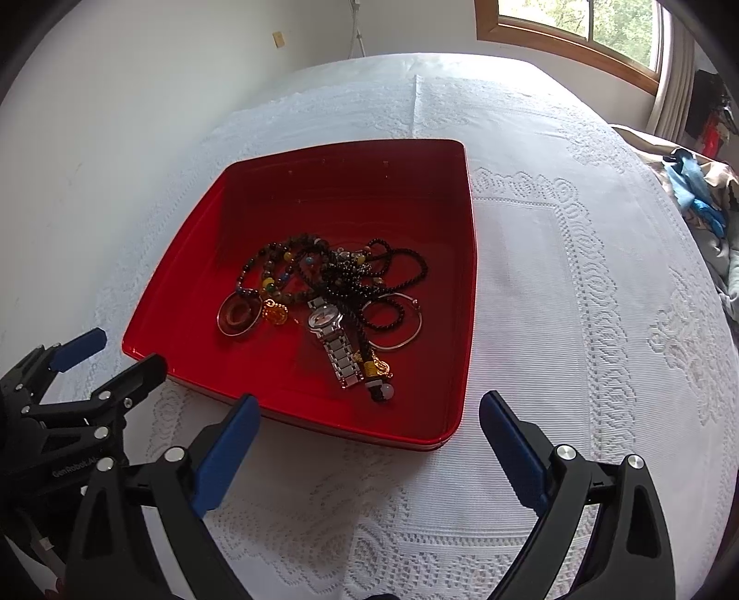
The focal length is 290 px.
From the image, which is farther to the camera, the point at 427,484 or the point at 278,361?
the point at 278,361

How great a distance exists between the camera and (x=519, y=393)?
163 millimetres

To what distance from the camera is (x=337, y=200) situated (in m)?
0.278

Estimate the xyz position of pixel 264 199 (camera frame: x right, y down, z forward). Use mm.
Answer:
(-118, -131, 287)

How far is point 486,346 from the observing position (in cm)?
18.3

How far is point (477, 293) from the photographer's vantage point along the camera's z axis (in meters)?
0.203

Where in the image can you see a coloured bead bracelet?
(276, 267)

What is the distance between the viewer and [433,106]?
38.0 cm

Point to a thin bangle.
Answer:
(407, 323)

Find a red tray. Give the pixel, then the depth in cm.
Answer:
(350, 184), 26.1 cm

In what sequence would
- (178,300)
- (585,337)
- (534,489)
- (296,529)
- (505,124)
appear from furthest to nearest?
1. (505,124)
2. (178,300)
3. (585,337)
4. (296,529)
5. (534,489)

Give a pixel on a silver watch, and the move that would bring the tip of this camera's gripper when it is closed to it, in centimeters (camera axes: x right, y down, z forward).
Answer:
(333, 333), offset (-2.6, -2.4, 6.5)

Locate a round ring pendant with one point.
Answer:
[237,316]

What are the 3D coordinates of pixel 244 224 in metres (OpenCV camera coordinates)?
(-0.143, -0.105, 0.294)

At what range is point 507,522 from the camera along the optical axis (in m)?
0.125

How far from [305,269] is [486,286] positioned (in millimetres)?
151

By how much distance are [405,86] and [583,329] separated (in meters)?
0.584

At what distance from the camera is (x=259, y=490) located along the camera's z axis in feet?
0.532

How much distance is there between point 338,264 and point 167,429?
21.8 centimetres

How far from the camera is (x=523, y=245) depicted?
0.216m

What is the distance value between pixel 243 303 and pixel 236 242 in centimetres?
9.5

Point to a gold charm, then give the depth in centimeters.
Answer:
(275,314), 21.6 centimeters

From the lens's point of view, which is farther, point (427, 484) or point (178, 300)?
point (178, 300)
